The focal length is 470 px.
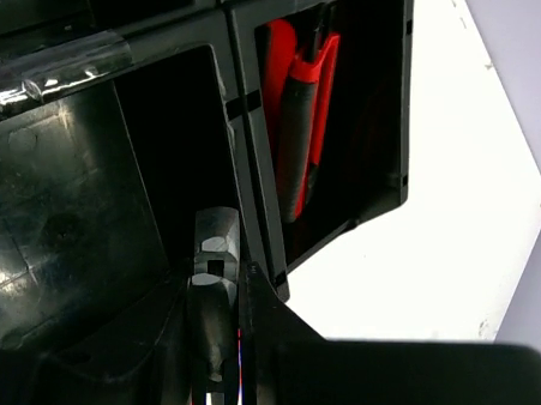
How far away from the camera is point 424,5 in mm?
398

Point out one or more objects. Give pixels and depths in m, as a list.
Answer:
- silver-headed wrench (214, 255): 0.127 m

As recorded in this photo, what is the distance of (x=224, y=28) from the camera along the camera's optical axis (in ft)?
0.521

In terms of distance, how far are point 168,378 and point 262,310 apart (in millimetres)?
26

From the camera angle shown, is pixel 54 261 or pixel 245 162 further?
pixel 54 261

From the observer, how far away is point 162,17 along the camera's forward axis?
0.479ft

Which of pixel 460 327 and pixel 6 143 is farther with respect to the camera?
pixel 460 327

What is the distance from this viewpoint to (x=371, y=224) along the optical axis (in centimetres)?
42.6

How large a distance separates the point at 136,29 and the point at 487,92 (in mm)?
484

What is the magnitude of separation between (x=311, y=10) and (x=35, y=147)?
0.130 meters

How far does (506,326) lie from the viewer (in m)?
0.857

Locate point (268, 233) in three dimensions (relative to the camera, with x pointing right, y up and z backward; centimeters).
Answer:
(-0.1, -1.3, -20.3)

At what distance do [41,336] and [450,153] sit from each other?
430 millimetres

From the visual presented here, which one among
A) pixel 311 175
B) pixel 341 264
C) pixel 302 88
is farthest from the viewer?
pixel 341 264

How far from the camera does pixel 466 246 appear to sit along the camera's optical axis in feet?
1.984

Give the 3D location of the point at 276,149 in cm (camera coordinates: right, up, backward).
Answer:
(0.3, 2.8, -25.3)

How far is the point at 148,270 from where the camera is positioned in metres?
0.254

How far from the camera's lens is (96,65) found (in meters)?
0.130
